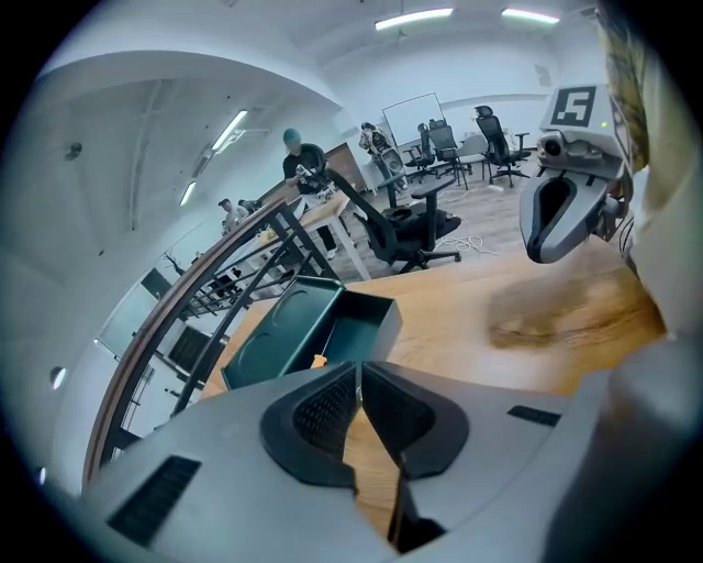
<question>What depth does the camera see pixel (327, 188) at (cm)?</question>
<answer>Roughly 142.9 cm.</answer>
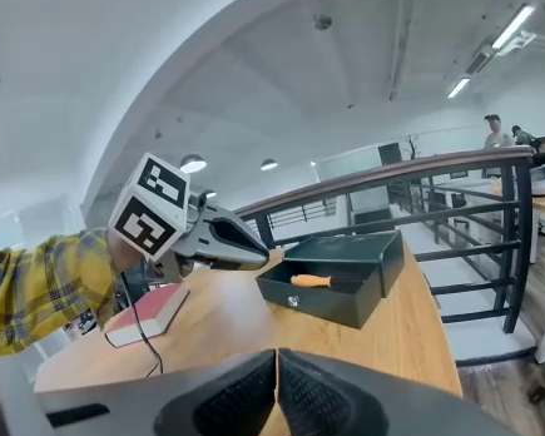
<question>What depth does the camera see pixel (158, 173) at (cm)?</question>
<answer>Roughly 18.6 cm.</answer>
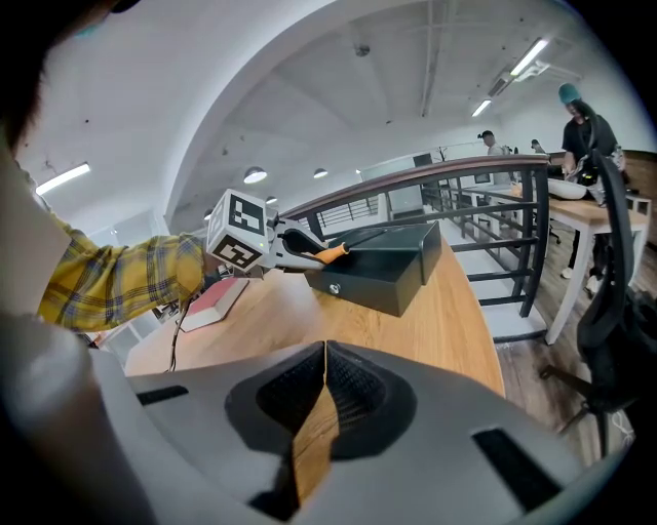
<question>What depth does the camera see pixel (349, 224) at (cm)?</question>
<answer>Roughly 516.1 cm.</answer>
